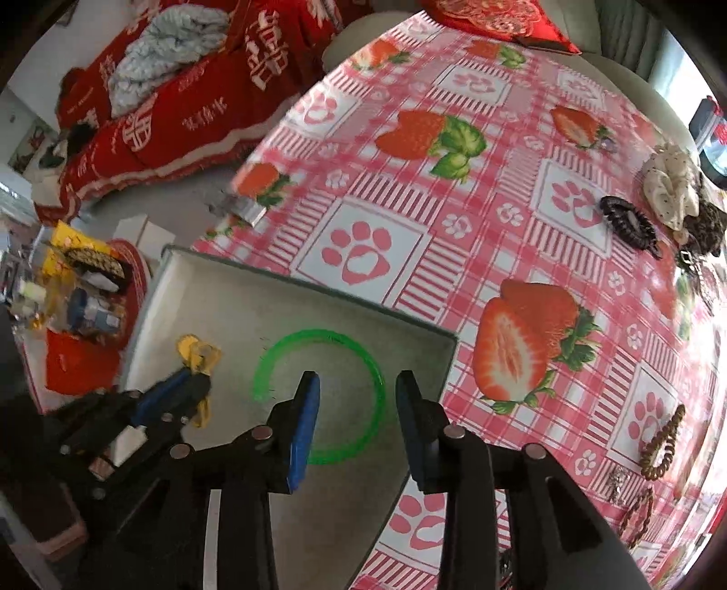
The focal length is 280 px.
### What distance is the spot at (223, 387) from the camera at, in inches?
Looks like 6.7 inches.

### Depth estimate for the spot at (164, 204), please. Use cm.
The depth is 104.6 centimetres.

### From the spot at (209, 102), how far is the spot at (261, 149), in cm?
Around 80.1 centimetres.

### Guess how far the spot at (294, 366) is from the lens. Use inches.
It's roughly 6.5 inches from the lens.

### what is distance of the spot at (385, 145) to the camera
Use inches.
The spot at (385, 145) sits about 7.9 inches away.

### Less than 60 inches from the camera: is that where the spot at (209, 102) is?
Yes

